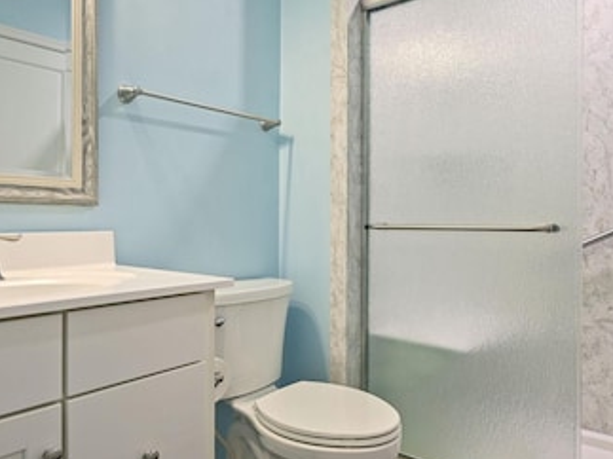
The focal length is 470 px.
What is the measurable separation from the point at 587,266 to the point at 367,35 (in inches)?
53.3

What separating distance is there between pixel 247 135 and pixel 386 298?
817mm

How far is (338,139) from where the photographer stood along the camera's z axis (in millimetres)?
1767

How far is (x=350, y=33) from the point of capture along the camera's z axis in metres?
1.76

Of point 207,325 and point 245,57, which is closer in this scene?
point 207,325

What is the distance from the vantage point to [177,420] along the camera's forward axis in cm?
103

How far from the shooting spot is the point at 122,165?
146 cm

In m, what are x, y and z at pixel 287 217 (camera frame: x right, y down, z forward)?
(-0.07, -0.05, 1.93)

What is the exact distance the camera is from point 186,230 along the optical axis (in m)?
1.63

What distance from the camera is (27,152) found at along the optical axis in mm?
1274

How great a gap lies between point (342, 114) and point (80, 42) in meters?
0.87

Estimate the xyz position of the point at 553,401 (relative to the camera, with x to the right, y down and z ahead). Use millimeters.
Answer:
(729, 502, 1363)

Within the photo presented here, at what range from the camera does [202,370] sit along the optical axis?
42.8 inches

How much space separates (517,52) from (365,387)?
4.27 feet

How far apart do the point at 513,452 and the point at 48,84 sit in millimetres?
1723

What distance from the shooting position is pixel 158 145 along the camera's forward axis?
1549mm

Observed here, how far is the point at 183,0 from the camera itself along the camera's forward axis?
63.0 inches

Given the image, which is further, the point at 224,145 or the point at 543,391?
the point at 224,145

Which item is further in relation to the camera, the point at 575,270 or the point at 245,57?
the point at 245,57

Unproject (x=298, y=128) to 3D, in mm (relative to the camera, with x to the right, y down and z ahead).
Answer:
(-23, -408, 1887)

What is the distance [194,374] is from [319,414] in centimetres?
43

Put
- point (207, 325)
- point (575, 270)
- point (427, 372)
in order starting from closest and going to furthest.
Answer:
point (207, 325) → point (575, 270) → point (427, 372)

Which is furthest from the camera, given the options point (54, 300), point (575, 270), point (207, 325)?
point (575, 270)
